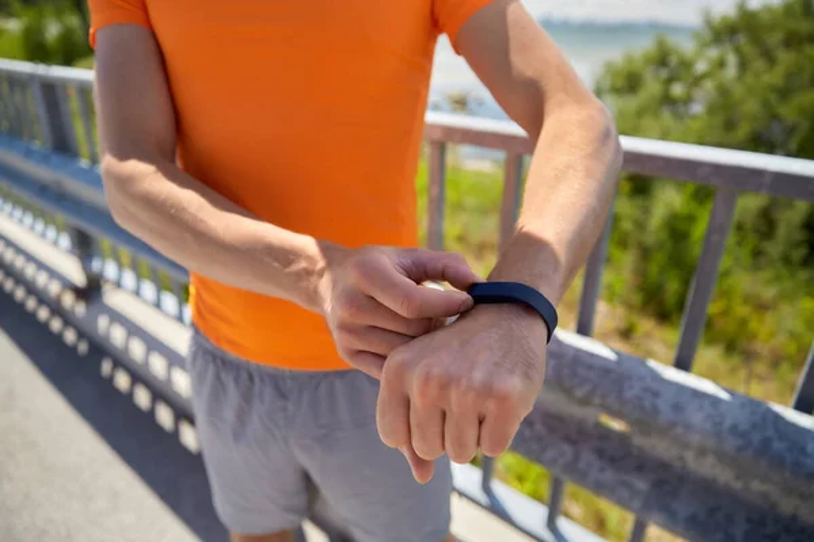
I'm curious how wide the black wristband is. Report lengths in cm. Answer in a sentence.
My estimate is 1.4cm.
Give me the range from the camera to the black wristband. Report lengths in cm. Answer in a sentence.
It's 49.8cm away.
